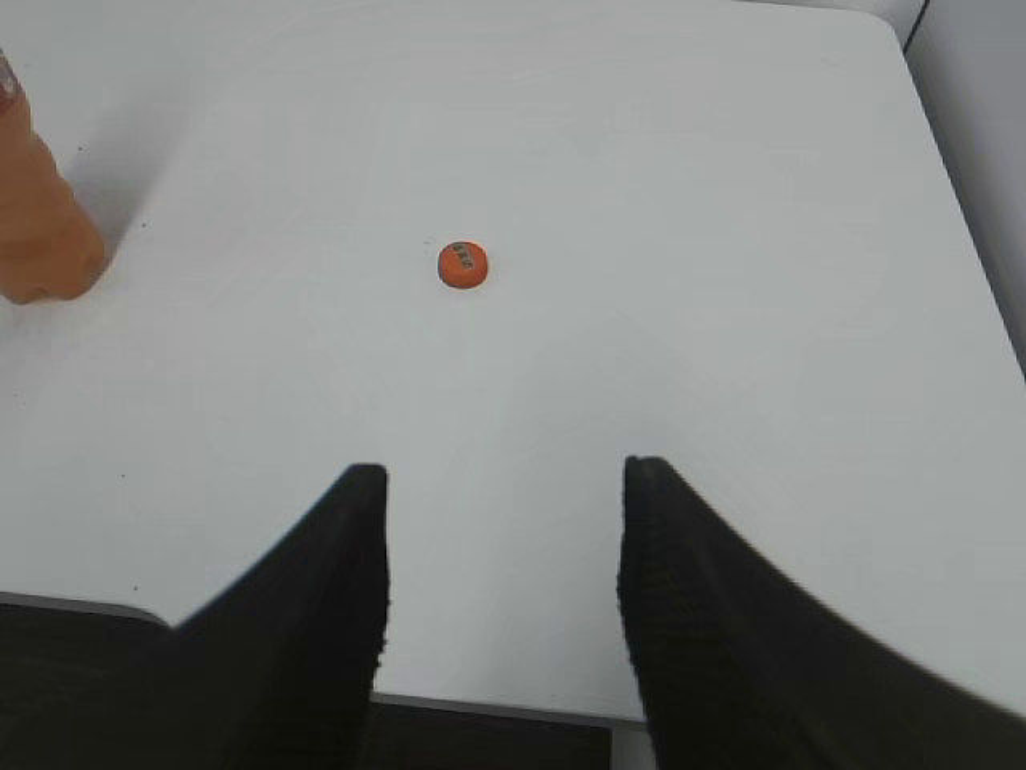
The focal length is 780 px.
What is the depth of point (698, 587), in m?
0.084
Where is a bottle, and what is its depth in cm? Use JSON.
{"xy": [52, 247], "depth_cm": 42.6}
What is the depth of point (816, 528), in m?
0.380
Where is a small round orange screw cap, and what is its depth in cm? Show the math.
Pixel: (460, 260)
Endpoints: (440, 265), (488, 265)
Span in pixels = 488 - 440 = 48 px
Actual span ≈ 2.8 cm
Distance from the camera = focal length × actual span / span in pixels = 780 × 2.8 / 48 = 45.5 cm
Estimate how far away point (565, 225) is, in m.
0.499
